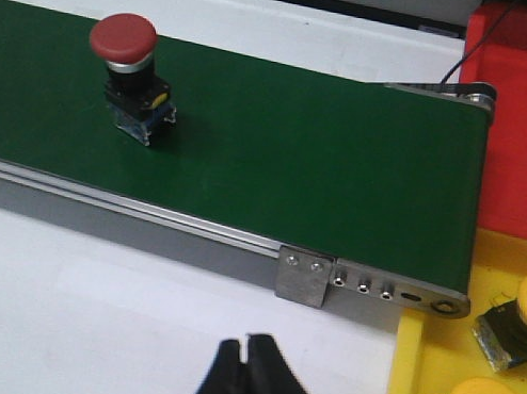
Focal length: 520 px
Q1. Check whether the width of the red button is under 8 centimetres.
A1. yep

